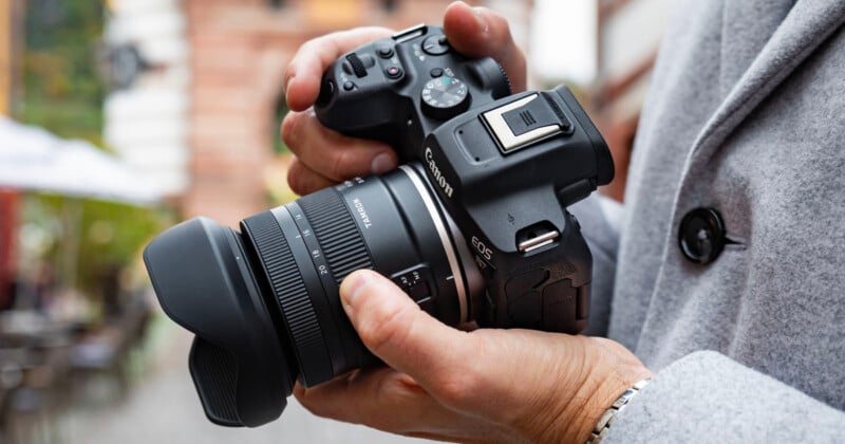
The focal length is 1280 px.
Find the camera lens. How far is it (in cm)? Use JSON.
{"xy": [299, 288], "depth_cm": 52.4}
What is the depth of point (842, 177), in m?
0.466
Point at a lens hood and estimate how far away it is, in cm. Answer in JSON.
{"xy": [222, 321], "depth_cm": 50.5}
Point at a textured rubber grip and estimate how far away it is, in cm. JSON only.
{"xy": [288, 292], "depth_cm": 52.3}
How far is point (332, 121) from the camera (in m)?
0.576
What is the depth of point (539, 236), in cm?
50.0
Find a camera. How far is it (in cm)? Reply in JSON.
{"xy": [391, 228], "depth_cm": 52.9}
